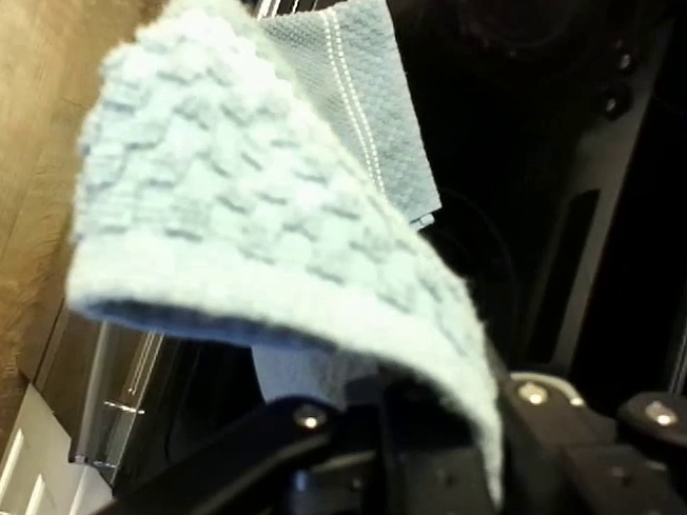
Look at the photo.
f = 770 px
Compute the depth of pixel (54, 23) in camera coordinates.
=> 1428 mm from the camera.
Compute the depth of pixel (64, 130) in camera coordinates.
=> 1425 mm from the camera.
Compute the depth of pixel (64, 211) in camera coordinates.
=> 1415 mm from the camera.
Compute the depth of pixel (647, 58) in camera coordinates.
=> 1113 mm from the camera.
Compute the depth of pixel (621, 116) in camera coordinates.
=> 1110 mm from the camera.
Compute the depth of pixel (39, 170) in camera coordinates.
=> 1396 mm from the camera.
